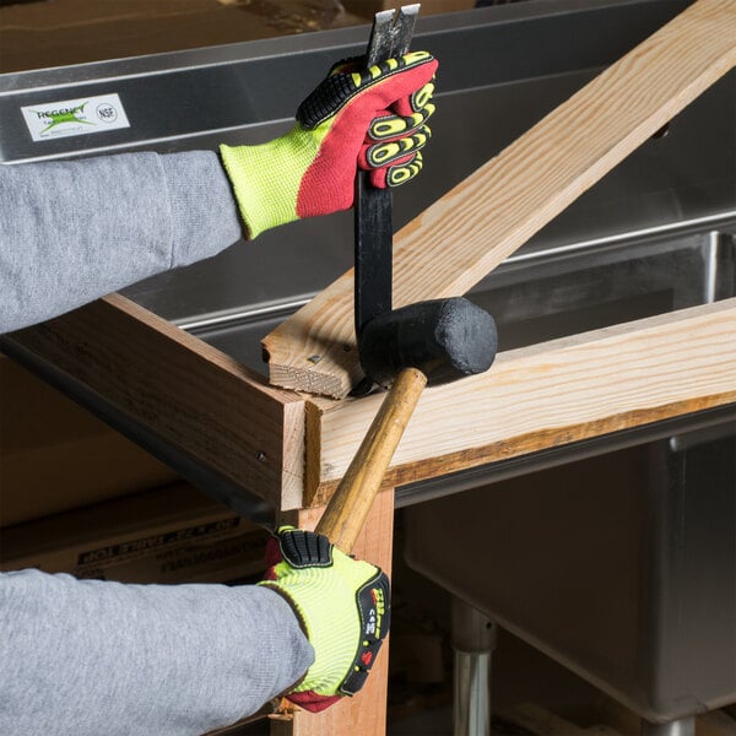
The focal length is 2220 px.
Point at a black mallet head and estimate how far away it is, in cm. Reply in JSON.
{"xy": [429, 341], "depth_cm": 173.5}
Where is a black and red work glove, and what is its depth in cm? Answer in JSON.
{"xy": [337, 142], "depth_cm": 186.6}
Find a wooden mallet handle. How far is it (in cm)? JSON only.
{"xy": [372, 461], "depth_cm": 170.1}
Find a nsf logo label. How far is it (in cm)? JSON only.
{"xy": [75, 117], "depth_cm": 231.7}
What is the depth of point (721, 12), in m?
2.33
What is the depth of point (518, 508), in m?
2.35
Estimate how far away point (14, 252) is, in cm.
181.6
